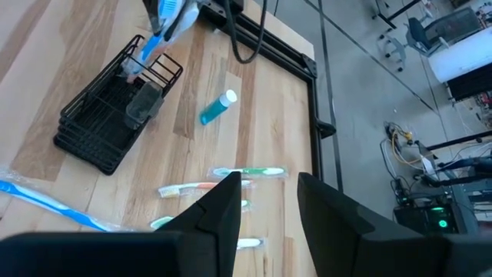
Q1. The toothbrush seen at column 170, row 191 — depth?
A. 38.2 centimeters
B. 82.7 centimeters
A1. A

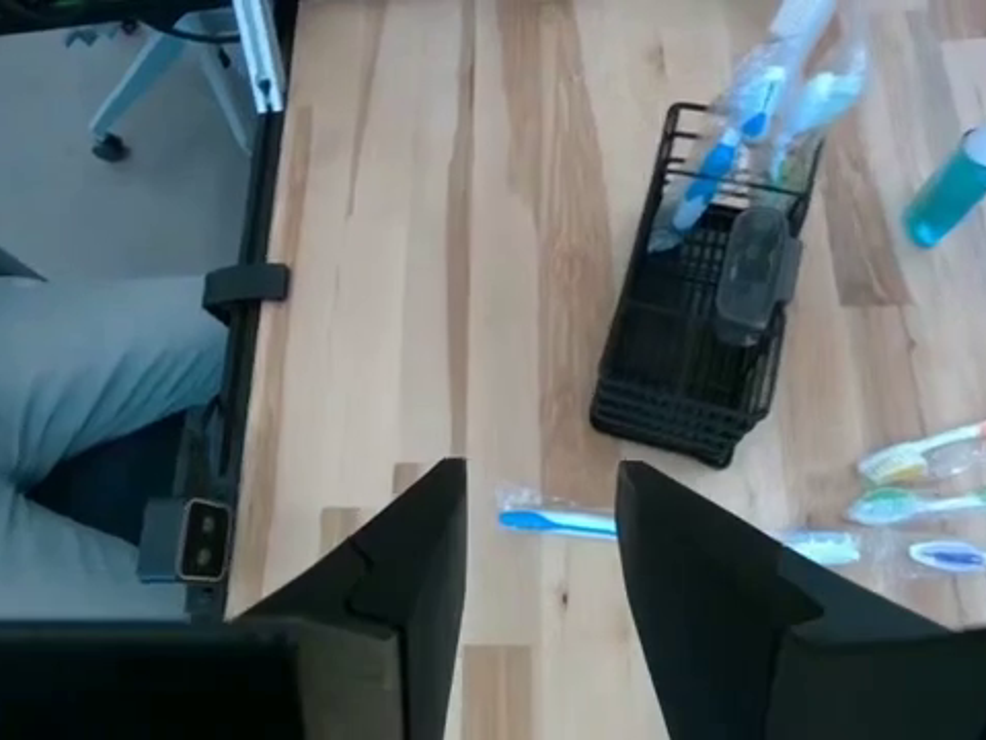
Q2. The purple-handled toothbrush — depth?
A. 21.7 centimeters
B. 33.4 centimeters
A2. B

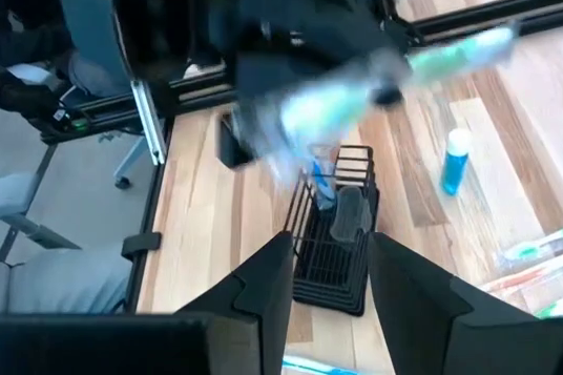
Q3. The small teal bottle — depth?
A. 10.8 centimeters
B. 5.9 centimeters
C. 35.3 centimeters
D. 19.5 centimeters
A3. C

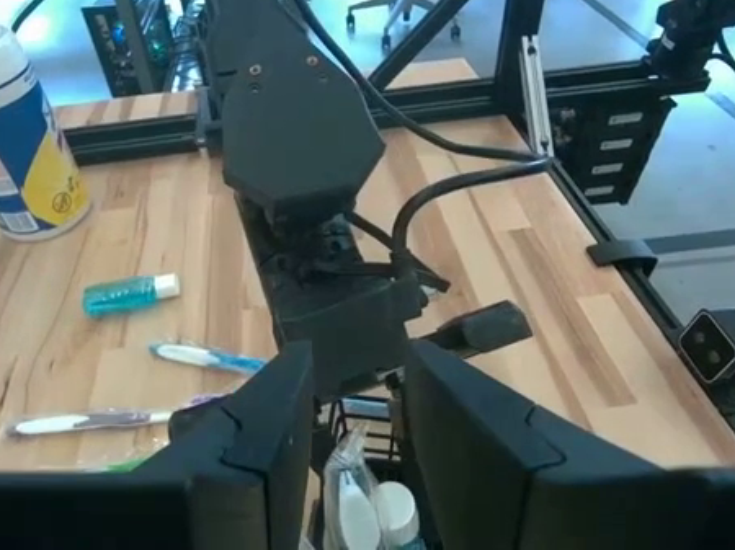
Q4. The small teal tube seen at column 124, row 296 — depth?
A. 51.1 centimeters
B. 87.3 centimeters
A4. A

